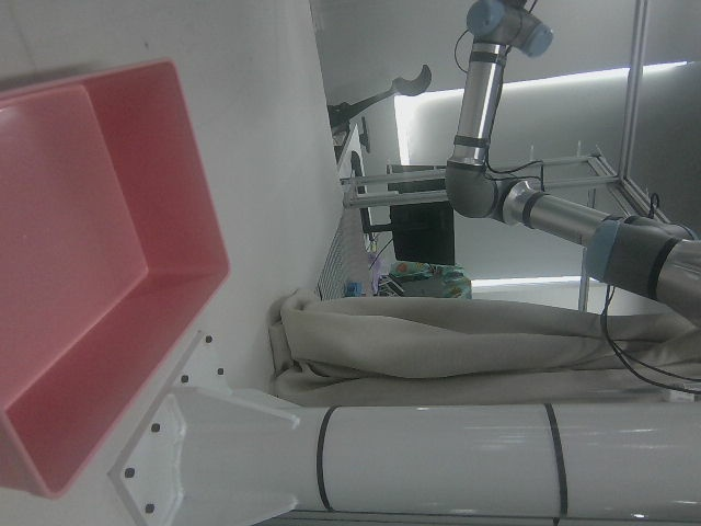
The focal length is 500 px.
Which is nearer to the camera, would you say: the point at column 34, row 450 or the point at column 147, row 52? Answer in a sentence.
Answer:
The closer one is the point at column 34, row 450.
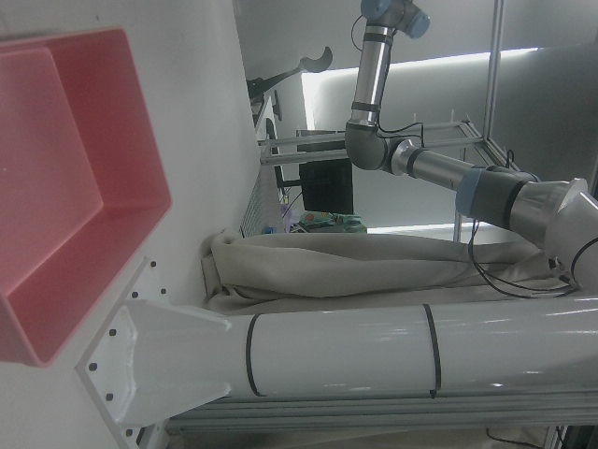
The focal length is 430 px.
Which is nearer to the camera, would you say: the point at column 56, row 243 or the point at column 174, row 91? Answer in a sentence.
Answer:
The closer one is the point at column 56, row 243.
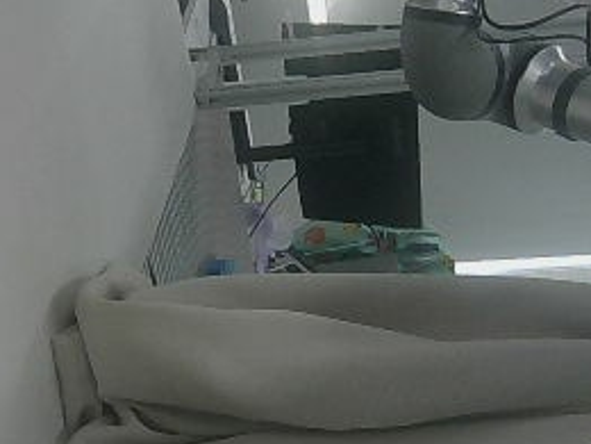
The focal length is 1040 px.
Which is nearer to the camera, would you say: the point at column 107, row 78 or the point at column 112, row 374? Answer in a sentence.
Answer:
The closer one is the point at column 112, row 374.
